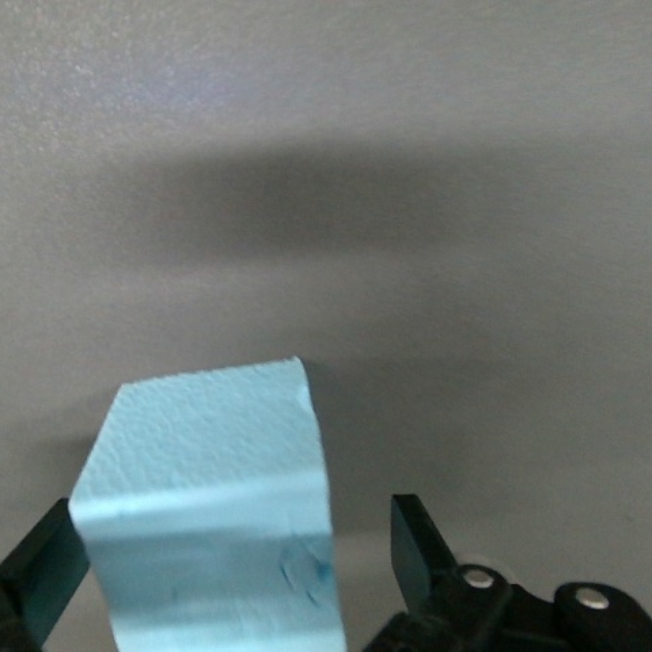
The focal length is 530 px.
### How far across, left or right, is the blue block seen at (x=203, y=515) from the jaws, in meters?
0.005 left

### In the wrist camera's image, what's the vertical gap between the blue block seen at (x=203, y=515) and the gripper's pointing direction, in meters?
0.028 up

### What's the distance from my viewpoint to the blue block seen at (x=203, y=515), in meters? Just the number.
0.110

